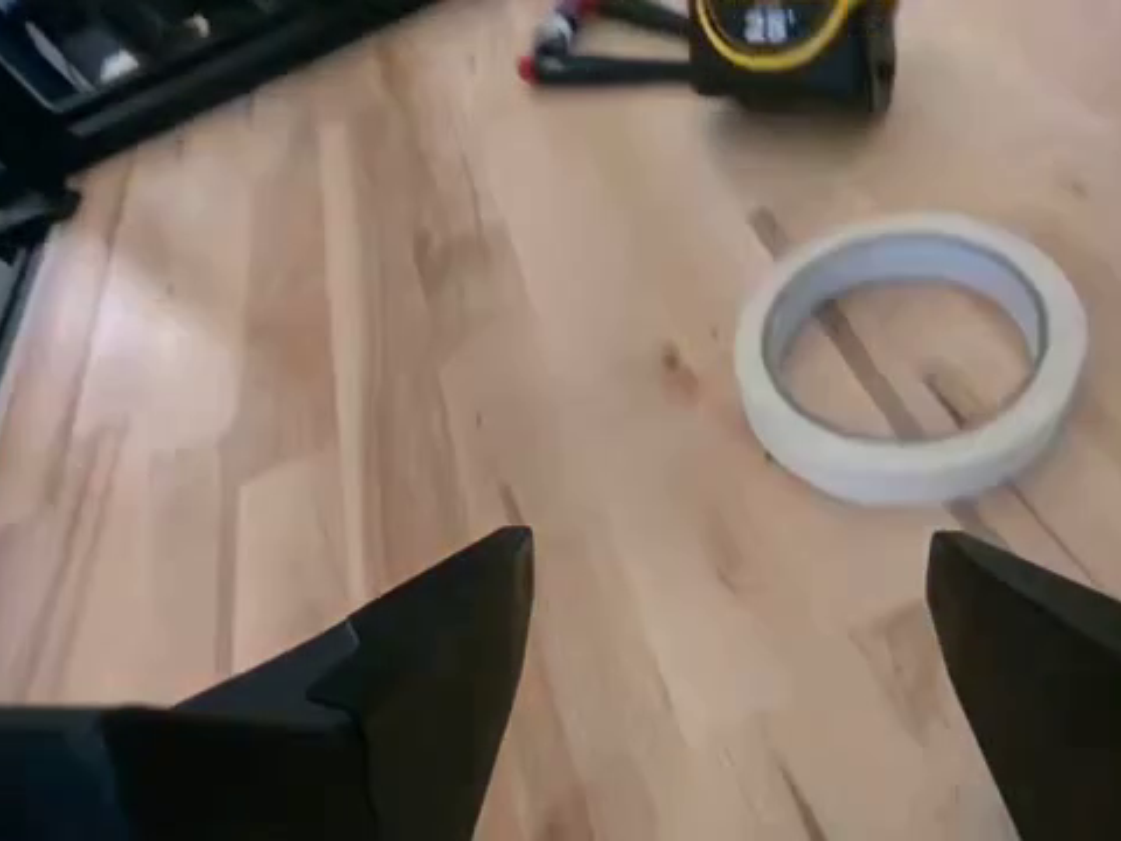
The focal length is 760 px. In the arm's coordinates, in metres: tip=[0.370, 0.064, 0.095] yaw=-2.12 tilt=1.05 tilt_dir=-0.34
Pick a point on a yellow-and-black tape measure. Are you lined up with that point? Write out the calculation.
Yellow-and-black tape measure: at (790, 47)
Spot straight below the gripper: (845, 734)
Offset right in the picture: about 0.021 m (measured in the arm's xy plane; from this camera angle, the point appears left of the landing spot)
Offset up in the picture: about 0.237 m
Picture right, in the arm's axes = (cos(yaw), sin(yaw)) = (cos(-2.12), sin(-2.12)) = (-0.522, -0.853)
Picture up, in the arm's axes = (-sin(yaw), cos(yaw)) = (0.853, -0.522)
Move = offset right * picture right + offset up * picture up = 0.021 * (-0.522, -0.853) + 0.237 * (0.853, -0.522) = (0.191, -0.142) m
New position = tip + move = (0.370, 0.064) + (0.191, -0.142) = (0.561, -0.078) m
Length of the move = sqrt(0.191^2 + (-0.142)^2) = 0.238 m
Lined up (within 0.02 m)? 0.238 >= 0.02, so no
